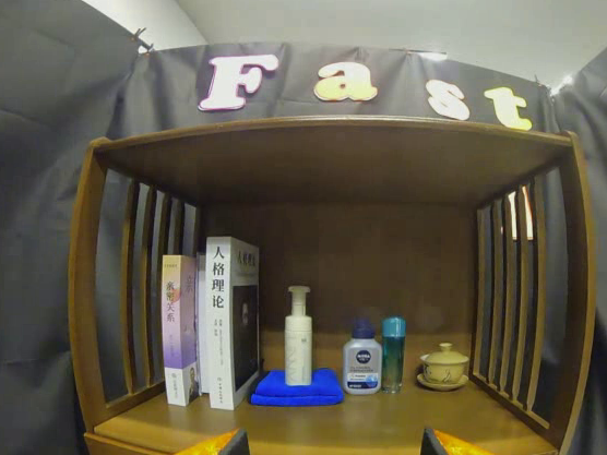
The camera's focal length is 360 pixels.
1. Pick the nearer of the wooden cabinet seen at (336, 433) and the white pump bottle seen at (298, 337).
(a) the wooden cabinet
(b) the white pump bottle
a
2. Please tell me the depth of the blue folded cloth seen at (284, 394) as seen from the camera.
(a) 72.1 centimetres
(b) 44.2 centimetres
b
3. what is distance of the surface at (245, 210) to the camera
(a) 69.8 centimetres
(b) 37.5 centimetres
a
